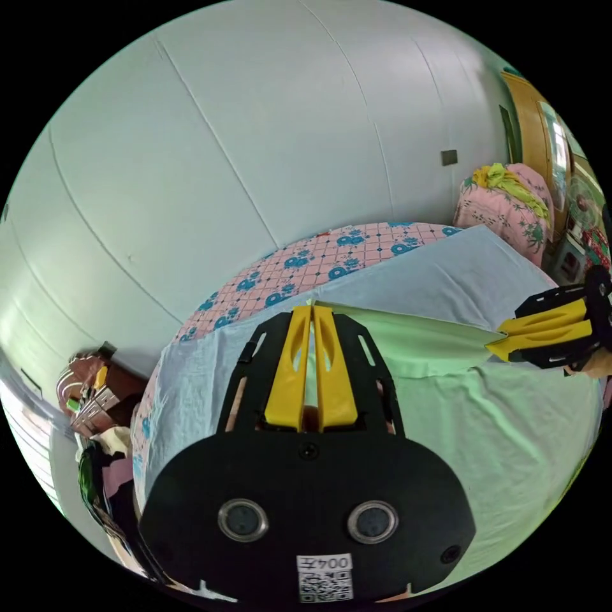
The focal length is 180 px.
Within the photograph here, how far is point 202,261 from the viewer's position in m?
0.748

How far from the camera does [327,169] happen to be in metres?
0.674

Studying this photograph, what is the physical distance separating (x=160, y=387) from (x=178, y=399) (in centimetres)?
11.7

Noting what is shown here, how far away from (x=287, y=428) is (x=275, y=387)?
17mm

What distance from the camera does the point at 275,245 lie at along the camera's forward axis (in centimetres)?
84.0

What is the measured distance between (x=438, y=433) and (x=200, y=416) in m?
0.575

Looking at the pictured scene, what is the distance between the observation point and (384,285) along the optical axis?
476 mm

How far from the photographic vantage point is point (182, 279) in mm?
757

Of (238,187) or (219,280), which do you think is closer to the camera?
(238,187)

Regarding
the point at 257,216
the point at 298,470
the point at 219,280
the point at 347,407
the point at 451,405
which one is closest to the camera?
the point at 298,470

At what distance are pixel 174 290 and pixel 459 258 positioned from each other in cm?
121.1

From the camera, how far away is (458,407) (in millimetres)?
229

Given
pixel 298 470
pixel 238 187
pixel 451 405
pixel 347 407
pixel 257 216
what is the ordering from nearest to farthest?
1. pixel 298 470
2. pixel 347 407
3. pixel 451 405
4. pixel 238 187
5. pixel 257 216

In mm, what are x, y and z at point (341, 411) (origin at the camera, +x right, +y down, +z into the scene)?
(12, 38, 63)

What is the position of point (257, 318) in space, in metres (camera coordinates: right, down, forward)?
(-0.171, 0.020, 0.573)

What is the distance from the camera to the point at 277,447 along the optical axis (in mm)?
47

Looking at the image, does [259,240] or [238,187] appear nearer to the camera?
[238,187]

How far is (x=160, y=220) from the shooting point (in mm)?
546

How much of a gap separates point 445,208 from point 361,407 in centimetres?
172.3

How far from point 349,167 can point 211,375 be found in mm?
1039

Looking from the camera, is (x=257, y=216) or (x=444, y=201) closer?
(x=257, y=216)

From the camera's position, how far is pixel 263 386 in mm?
71

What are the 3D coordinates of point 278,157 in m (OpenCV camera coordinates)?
(-0.127, -0.640, 0.575)
